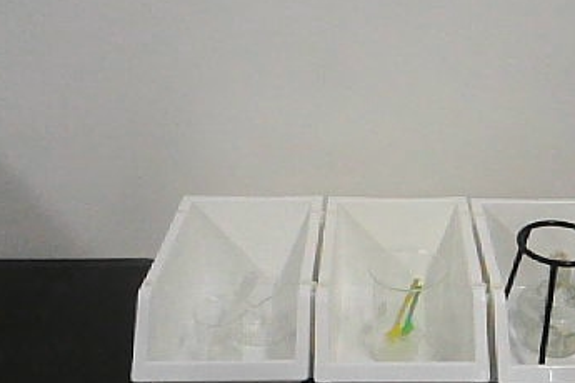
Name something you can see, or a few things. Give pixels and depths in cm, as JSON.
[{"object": "black metal tripod stand", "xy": [522, 240], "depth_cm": 90.0}, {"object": "round glass flask", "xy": [567, 335], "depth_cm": 83.9}, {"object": "clear glassware in left bin", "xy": [225, 323], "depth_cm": 85.8}, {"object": "glass beaker with droppers", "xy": [400, 287], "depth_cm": 92.1}]
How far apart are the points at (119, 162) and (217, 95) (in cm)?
14.7
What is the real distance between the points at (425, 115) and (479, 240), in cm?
17.1
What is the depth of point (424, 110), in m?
0.93
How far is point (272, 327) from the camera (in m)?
0.87
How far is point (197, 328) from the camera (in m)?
0.86
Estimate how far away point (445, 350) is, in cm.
83.7
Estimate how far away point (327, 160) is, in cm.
95.2
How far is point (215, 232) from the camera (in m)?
0.91
